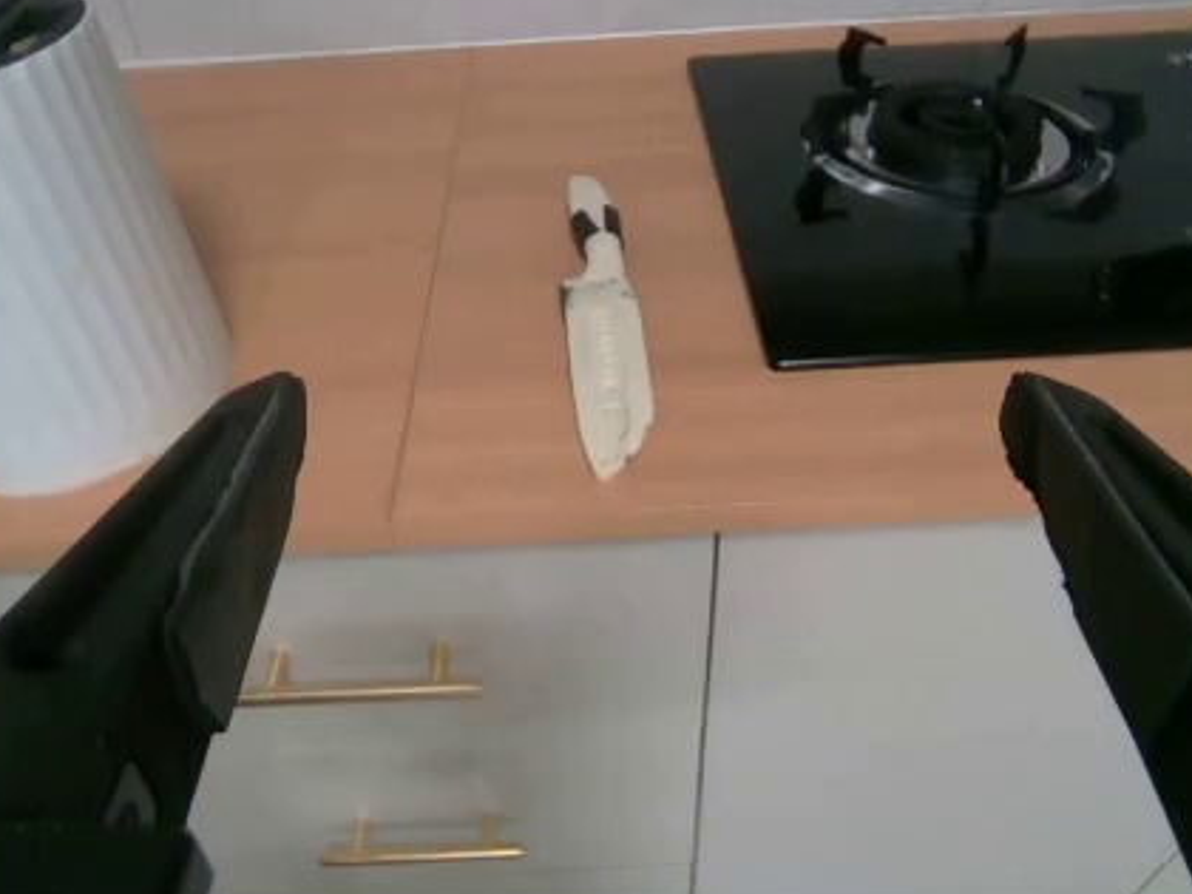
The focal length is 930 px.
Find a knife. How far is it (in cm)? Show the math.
Pixel: (611, 381)
Edge pixels: (569, 331), (639, 320)
Span in pixels = √((639 - 569)² + (331 - 320)²) = 71 px
Real span ≈ 3.9 cm
Distance from the camera = focal length · real span / span in pixels = 930 · 3.9 / 71 = 51.1 cm
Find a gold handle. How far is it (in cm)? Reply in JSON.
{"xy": [441, 688], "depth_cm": 51.8}
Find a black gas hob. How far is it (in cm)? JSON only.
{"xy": [997, 197], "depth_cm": 60.8}
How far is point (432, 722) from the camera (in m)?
0.595
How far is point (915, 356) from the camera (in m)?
0.503
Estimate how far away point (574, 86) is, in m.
0.780
